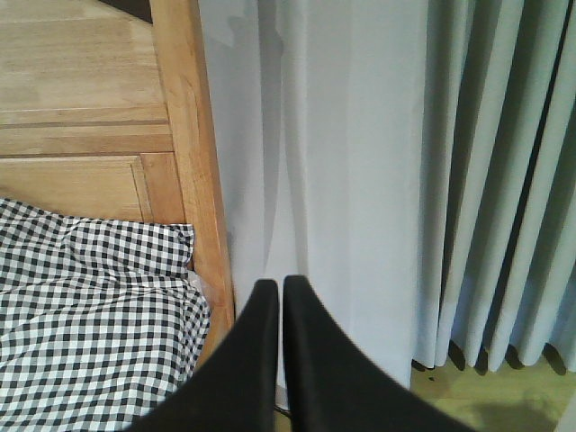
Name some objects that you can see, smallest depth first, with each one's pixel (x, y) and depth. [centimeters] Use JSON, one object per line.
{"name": "black white checkered bedding", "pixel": [101, 321], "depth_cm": 68.7}
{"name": "wooden bed frame", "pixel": [105, 112], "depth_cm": 76.9}
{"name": "white curtain", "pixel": [413, 160], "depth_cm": 86.7}

